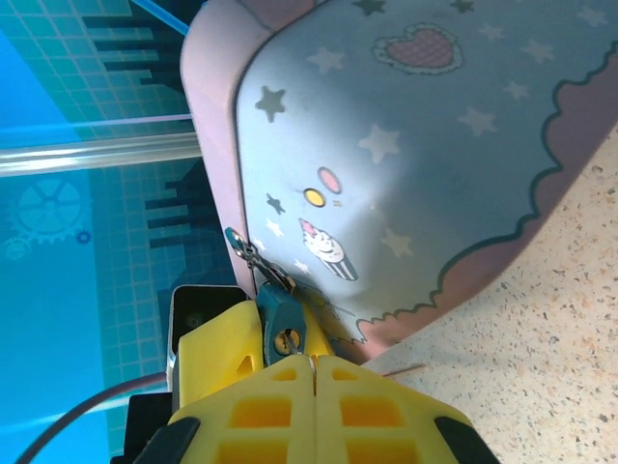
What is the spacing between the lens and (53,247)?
0.736m

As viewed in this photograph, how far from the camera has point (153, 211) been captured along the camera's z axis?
0.794 meters

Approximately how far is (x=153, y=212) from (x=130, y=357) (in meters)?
0.291

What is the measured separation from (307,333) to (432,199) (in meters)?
0.071

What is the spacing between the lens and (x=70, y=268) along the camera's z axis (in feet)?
2.401

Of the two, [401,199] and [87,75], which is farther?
[87,75]

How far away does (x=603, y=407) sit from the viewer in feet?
0.546

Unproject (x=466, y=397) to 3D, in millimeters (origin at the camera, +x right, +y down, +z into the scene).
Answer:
(112, 116, 270)

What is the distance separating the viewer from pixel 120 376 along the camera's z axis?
698 mm

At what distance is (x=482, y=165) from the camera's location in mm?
61

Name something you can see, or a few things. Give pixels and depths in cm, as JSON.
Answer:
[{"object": "small metal link", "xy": [258, 262], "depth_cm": 13.8}, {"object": "key", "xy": [281, 334], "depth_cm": 11.5}]

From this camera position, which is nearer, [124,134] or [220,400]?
[220,400]

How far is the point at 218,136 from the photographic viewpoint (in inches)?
3.39

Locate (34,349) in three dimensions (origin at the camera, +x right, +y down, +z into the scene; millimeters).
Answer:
(-503, 207, 681)

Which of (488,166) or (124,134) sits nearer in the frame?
(488,166)

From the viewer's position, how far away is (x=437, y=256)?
0.218ft

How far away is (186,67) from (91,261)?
0.786 m

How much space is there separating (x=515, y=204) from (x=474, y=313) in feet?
0.682
